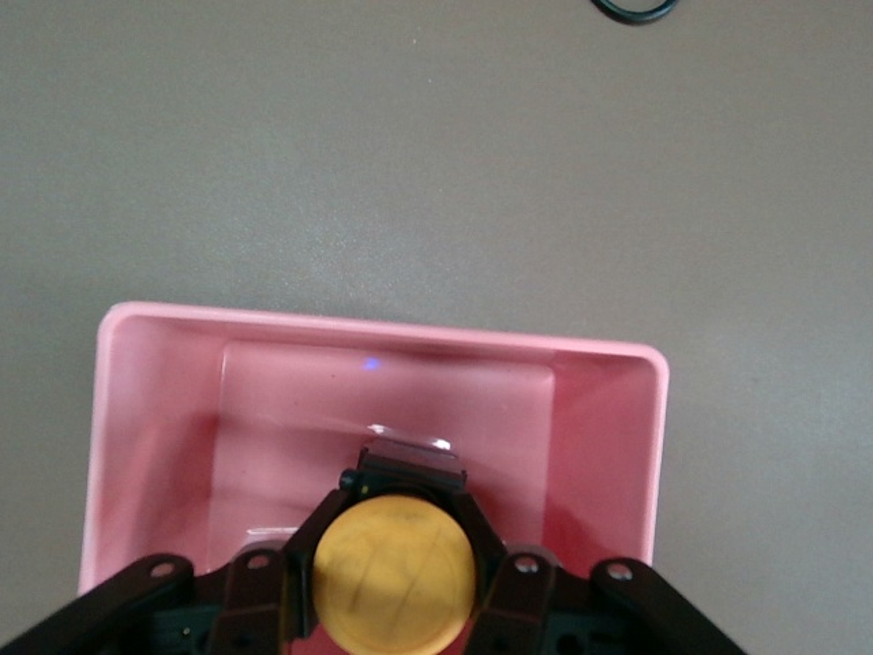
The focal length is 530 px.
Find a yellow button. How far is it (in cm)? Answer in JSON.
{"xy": [396, 566], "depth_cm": 11.7}
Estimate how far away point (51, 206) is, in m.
0.192
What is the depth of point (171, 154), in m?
0.196
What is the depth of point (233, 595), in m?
0.101
